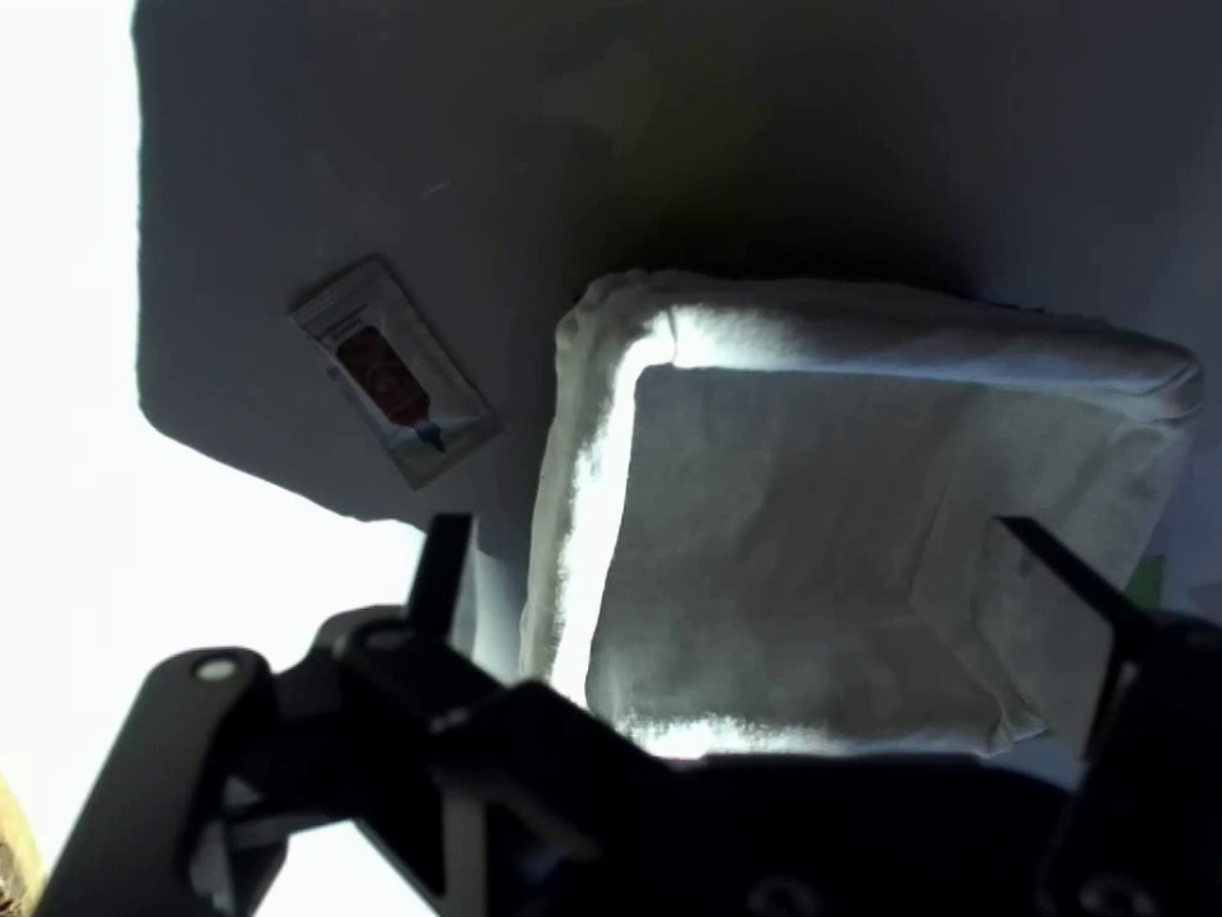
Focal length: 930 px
how long is the small packet
A. 13 centimetres
B. 7 centimetres
Answer:
B
I'd like to know the width of the small packet.
A. 4 centimetres
B. 16 centimetres
C. 7 centimetres
Answer:
A
